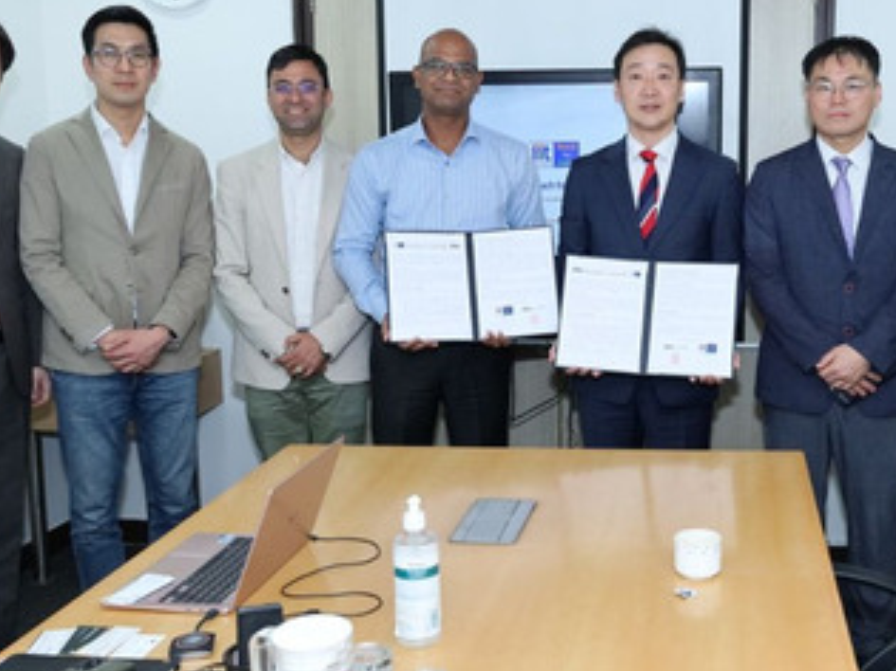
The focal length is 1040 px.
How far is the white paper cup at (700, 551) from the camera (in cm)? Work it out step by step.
Edge pixels: (698, 528), (698, 581)
Actual size ≈ 9.4 cm
Size in pixels = 581 - 528 = 53 px
Distance = focal length · actual size / size in pixels = 1040 · 9.4 / 53 = 184.5 cm
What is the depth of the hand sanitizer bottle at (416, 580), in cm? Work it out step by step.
Edge pixels: (415, 494), (417, 647)
Actual size ≈ 23.4 cm
Size in pixels = √((417 - 415)² + (647 - 494)²) = 153 px
Distance = focal length · actual size / size in pixels = 1040 · 23.4 / 153 = 159.1 cm
